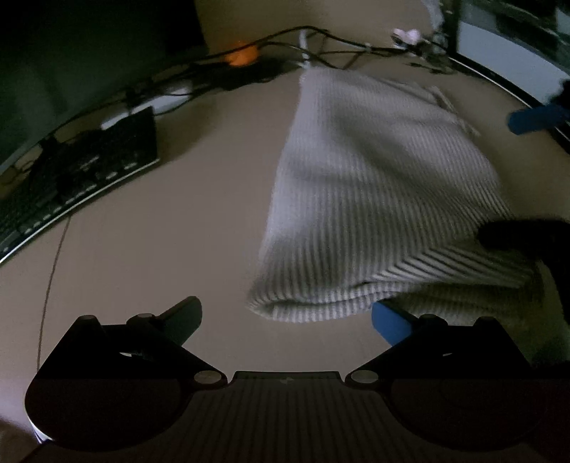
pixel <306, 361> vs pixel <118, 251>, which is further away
pixel <118, 251>
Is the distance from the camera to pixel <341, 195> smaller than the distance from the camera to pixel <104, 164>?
yes
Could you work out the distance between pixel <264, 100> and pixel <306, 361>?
approx. 32.5 cm
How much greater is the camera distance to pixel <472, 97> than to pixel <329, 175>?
approx. 14.2 cm
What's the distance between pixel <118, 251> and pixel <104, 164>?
approx. 12.1 cm
